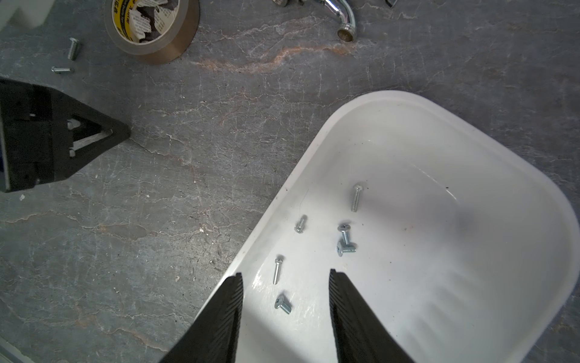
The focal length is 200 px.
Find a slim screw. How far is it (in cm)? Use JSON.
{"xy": [278, 261], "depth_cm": 19.4}
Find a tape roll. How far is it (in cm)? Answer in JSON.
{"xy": [176, 21], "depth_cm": 20.8}
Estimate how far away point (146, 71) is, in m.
0.233
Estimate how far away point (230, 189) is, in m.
0.211
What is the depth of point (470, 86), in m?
0.185
